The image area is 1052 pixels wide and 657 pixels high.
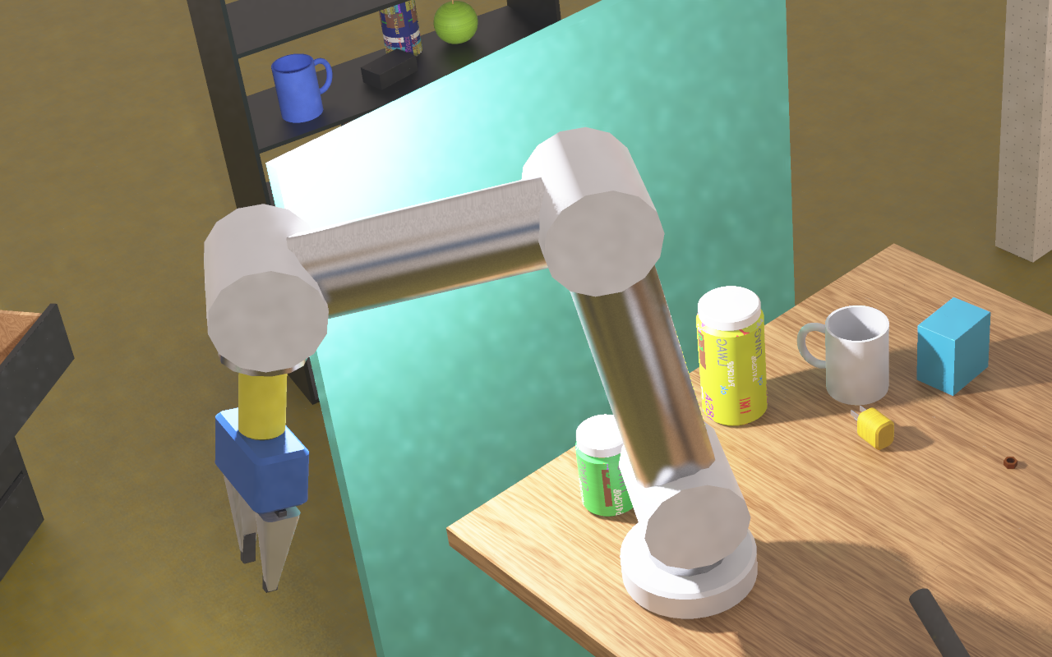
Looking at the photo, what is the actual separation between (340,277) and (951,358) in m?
0.79

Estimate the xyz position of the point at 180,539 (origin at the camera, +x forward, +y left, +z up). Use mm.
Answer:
(3078, 587, -360)

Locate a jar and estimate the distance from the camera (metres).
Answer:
(731, 356), 2.006 metres

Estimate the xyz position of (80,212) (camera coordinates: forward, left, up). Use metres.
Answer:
(4.017, 0.989, 0.258)

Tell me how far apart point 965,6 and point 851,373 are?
8.290ft

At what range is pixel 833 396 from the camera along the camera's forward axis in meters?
2.09

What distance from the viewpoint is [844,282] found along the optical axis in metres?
2.28

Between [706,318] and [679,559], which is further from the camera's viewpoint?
[706,318]

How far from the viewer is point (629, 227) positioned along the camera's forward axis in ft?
5.12

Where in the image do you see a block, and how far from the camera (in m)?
[952,346], 2.032 m

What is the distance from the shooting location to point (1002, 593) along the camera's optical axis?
181.2 cm

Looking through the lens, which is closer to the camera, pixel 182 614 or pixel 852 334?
pixel 852 334

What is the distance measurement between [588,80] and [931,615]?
2.523 feet

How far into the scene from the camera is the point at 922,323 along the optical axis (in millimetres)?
2058

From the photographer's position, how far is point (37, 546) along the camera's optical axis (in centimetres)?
310.6

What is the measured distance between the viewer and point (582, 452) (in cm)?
193.3

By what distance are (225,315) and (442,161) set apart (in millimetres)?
508

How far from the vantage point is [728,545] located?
179.3 centimetres

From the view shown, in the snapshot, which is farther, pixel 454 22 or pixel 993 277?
pixel 993 277
